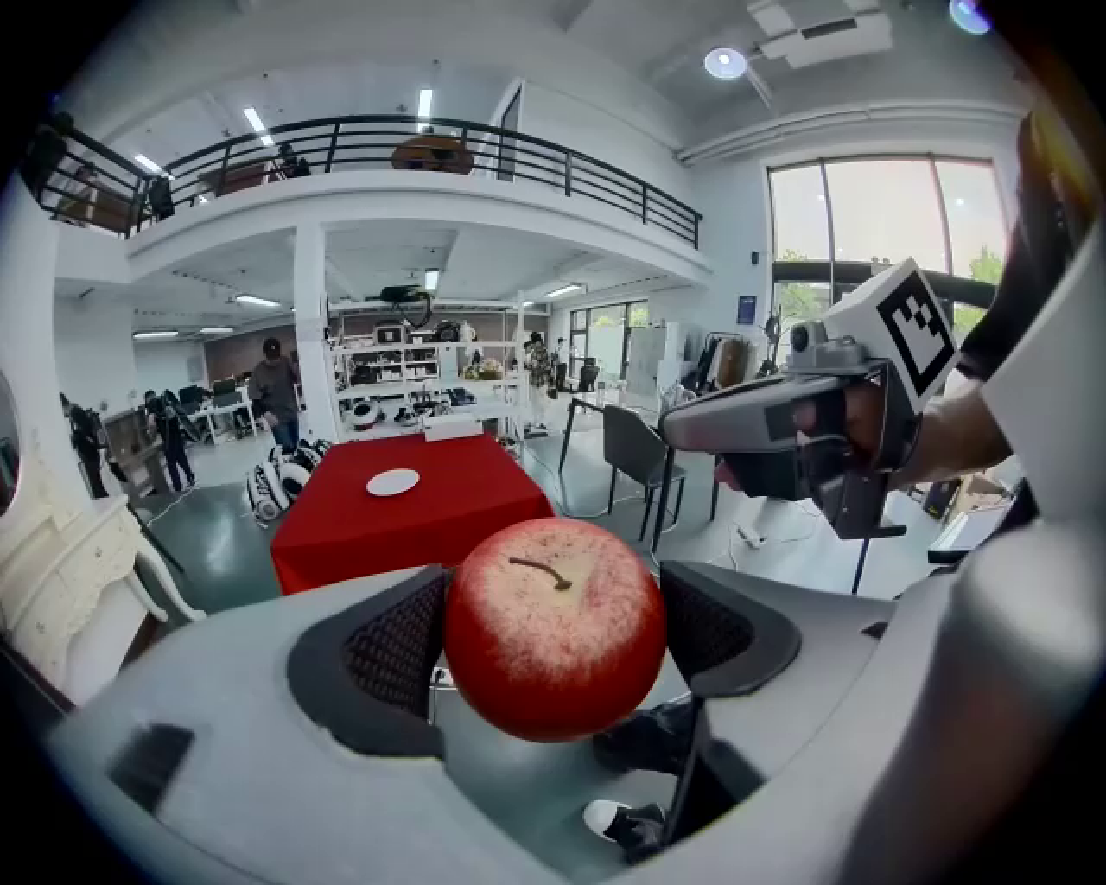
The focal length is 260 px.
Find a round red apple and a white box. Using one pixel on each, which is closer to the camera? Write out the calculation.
Round red apple: at (527, 628), depth ≈ 7.1 cm
White box: at (436, 426), depth ≈ 102.4 cm
Depths: 7.1 < 102.4
Answer: round red apple
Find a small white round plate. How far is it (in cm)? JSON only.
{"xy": [389, 484], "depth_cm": 69.9}
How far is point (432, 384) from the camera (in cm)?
251.1
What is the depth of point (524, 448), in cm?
292.6
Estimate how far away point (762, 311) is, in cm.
309.7
